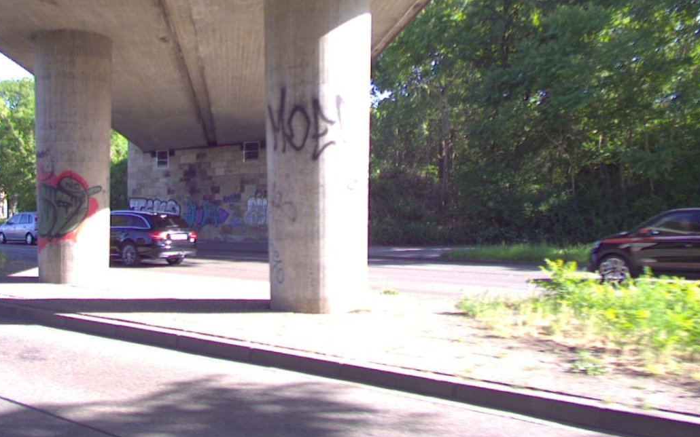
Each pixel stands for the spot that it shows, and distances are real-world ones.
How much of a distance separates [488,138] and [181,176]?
1486cm

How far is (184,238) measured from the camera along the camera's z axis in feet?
51.5

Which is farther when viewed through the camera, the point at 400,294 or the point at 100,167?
the point at 100,167

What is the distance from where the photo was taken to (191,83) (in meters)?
17.6

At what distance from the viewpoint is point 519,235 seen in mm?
26708

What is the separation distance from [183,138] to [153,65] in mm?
14204

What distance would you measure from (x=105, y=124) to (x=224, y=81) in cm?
507

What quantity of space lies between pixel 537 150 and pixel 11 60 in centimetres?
2116

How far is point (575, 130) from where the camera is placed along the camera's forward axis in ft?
87.8

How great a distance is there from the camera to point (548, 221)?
26.1m

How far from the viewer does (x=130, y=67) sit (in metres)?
14.0

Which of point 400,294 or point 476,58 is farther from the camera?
point 476,58

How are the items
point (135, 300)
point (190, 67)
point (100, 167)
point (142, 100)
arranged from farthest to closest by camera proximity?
1. point (142, 100)
2. point (190, 67)
3. point (100, 167)
4. point (135, 300)

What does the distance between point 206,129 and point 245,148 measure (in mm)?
5700

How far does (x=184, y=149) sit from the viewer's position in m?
32.3

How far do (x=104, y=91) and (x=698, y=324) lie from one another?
9.41 m

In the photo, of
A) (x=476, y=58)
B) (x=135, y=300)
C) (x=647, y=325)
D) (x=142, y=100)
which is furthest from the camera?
(x=476, y=58)

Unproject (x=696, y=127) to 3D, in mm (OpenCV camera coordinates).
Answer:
(12569, -3298, 27304)

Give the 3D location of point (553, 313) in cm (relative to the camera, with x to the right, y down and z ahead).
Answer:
(213, 98, 774)

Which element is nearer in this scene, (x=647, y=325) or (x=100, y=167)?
(x=647, y=325)

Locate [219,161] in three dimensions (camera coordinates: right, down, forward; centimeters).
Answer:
(-616, -260, 3128)

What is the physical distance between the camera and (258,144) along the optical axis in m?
30.7

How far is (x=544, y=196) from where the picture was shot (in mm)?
26572
